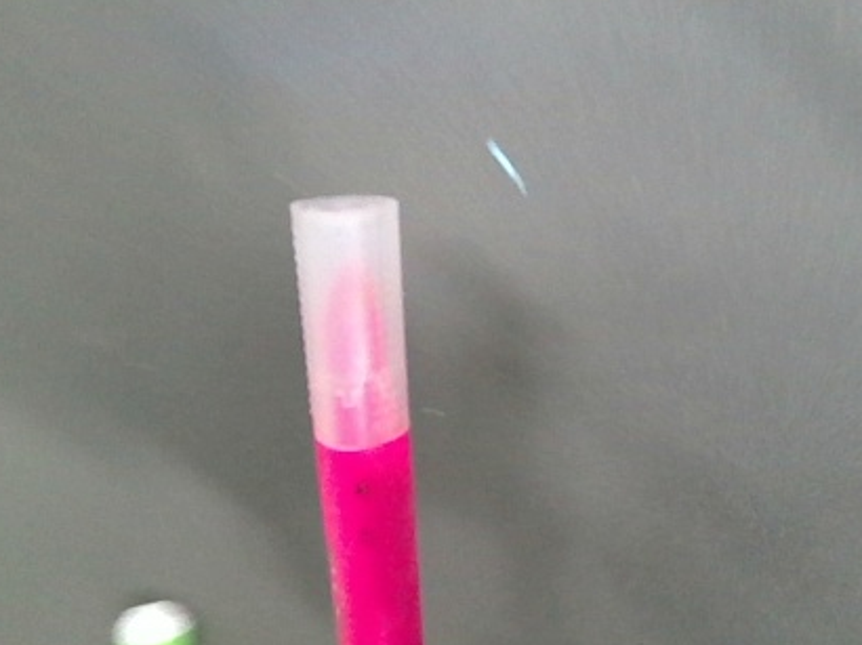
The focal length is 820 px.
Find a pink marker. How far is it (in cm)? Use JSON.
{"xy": [345, 236], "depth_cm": 10.9}
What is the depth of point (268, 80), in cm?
16.7
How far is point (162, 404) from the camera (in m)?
0.208
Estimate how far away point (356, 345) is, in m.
0.115
